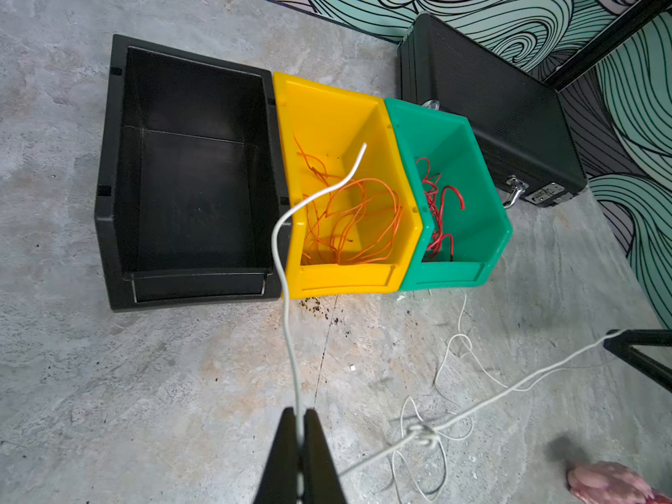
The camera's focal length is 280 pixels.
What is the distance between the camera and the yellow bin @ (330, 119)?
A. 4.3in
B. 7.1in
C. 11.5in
C
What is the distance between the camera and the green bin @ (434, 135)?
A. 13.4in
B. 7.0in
A
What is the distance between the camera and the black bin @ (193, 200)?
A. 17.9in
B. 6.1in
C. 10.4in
C
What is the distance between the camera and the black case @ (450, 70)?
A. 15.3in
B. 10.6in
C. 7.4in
A
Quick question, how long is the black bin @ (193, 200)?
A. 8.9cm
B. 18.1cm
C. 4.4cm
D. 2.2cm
B
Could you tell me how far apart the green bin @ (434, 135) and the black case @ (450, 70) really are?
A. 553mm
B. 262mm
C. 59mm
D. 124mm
D
